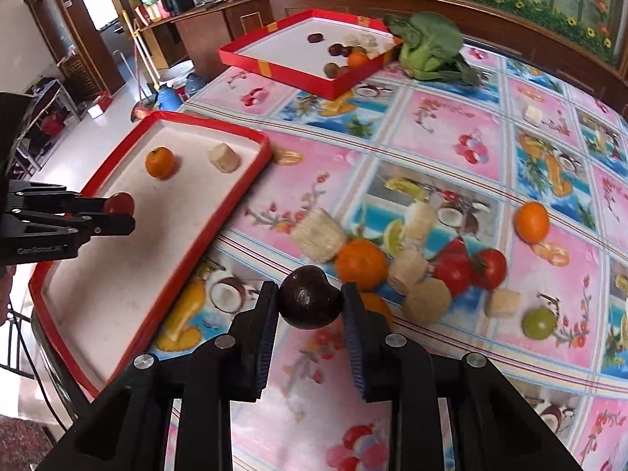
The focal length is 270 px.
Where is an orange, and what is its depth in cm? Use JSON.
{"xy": [360, 261], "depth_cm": 17.7}
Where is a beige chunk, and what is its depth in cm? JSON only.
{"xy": [222, 157], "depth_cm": 25.7}
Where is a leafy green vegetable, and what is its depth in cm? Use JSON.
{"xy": [429, 54], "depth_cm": 29.7}
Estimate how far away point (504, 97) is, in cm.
30.1
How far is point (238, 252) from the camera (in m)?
0.23
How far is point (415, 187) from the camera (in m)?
0.23
